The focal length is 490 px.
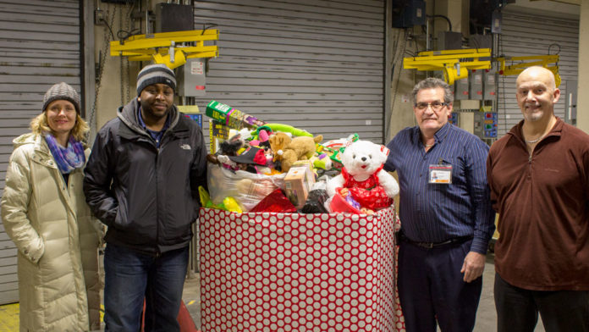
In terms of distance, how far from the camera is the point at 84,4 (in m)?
4.74

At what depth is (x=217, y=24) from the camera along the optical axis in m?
5.66

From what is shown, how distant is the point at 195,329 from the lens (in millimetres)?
3211

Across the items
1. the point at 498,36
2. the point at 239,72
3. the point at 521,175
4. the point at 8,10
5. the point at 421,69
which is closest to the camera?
the point at 521,175

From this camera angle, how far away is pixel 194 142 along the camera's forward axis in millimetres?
2590

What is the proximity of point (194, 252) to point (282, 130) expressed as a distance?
8.93ft

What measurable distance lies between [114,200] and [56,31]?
2.90 meters

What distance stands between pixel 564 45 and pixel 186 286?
8671mm

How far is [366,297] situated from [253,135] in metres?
1.07

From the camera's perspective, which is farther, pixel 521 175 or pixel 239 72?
pixel 239 72

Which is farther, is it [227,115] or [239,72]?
[239,72]

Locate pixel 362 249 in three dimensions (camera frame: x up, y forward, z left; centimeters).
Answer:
(-38, 226, -31)

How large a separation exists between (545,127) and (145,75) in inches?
75.9

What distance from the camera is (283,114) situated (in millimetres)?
6348

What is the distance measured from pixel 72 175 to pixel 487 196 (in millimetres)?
2230

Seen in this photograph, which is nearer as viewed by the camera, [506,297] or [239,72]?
[506,297]

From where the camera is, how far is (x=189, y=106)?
187 inches

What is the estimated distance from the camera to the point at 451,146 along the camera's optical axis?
2.43m

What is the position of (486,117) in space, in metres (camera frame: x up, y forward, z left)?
(0.75, 7.52, -2.95)

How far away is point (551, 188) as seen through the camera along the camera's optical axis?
209 centimetres

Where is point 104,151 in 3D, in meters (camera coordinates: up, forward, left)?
(0.07, 2.44, 0.95)

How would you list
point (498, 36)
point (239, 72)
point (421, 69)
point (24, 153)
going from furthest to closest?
point (498, 36) > point (421, 69) > point (239, 72) > point (24, 153)

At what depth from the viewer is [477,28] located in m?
7.90
